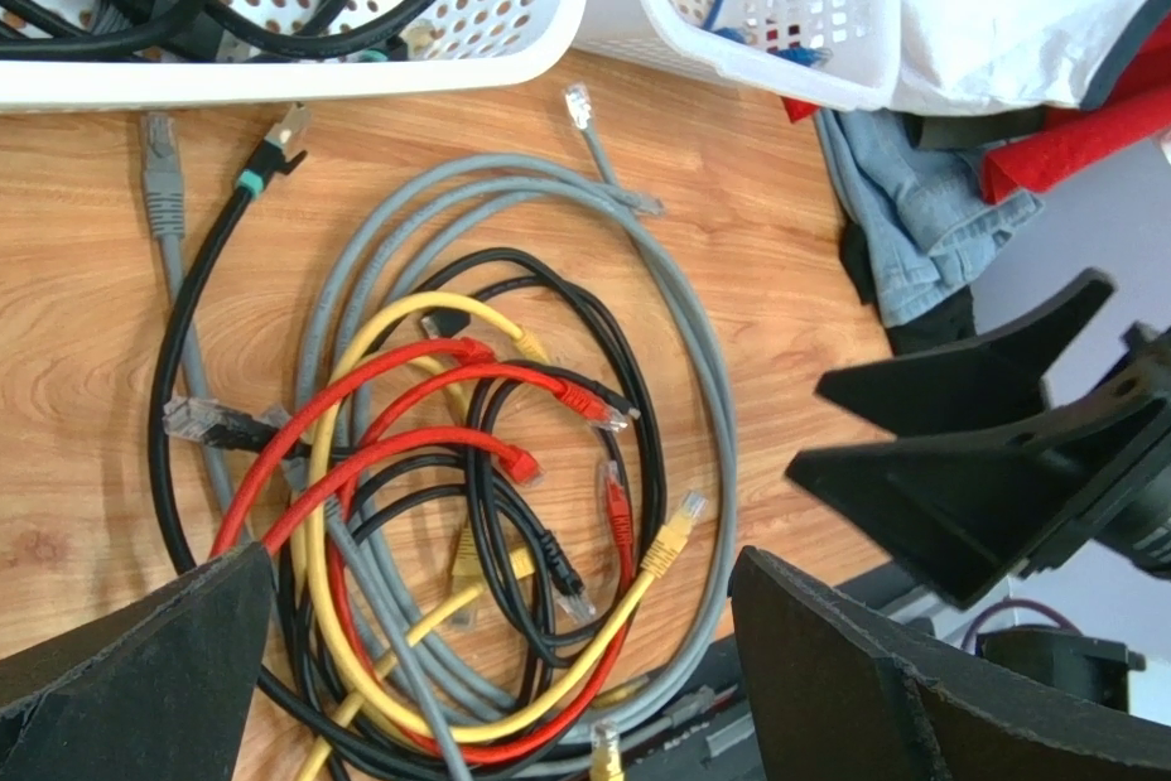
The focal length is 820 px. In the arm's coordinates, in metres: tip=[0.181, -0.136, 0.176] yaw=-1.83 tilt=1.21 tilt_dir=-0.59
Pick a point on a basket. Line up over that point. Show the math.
Basket: pixel (832, 83)
Going straight down, the gripper lands at: (173, 594)
Offset right in the picture: about 0.294 m
Offset up in the picture: about 0.285 m
Picture right, in the arm's axes = (cos(yaw), sin(yaw)) = (cos(-1.83), sin(-1.83)) = (-0.256, -0.967)
Picture up, in the arm's axes = (-sin(yaw), cos(yaw)) = (0.967, -0.256)
Move = offset right * picture right + offset up * picture up = 0.294 * (-0.256, -0.967) + 0.285 * (0.967, -0.256) = (0.200, -0.357) m
New position = tip + move = (0.181, -0.136) + (0.200, -0.357) = (0.381, -0.493) m
Length of the move = sqrt(0.200^2 + (-0.357)^2) = 0.409 m
Lined up before the move (within 0.02 m)? 0.409 >= 0.02, so no
